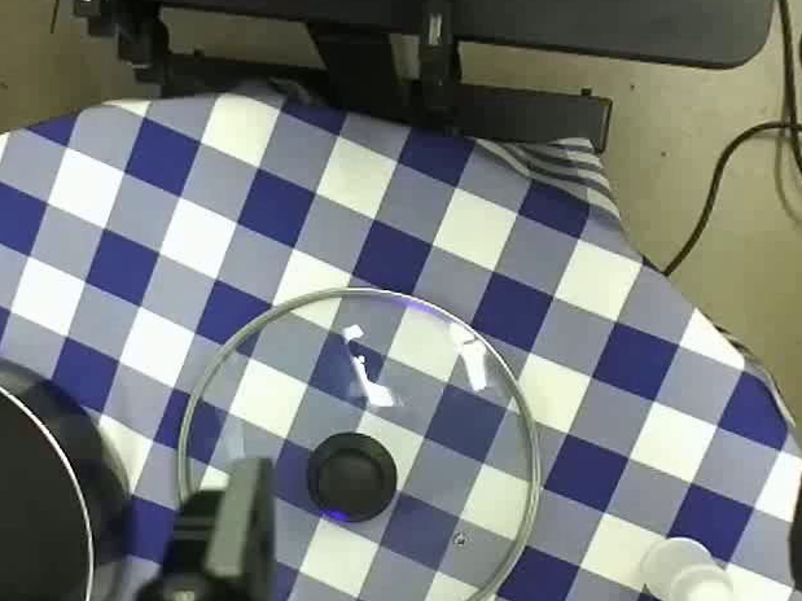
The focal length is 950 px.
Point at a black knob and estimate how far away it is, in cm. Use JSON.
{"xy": [350, 476], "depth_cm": 57.8}
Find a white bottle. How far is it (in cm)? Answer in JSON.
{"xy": [688, 580], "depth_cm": 54.4}
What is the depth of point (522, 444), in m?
0.622
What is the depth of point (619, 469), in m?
0.616
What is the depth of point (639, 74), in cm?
128.4
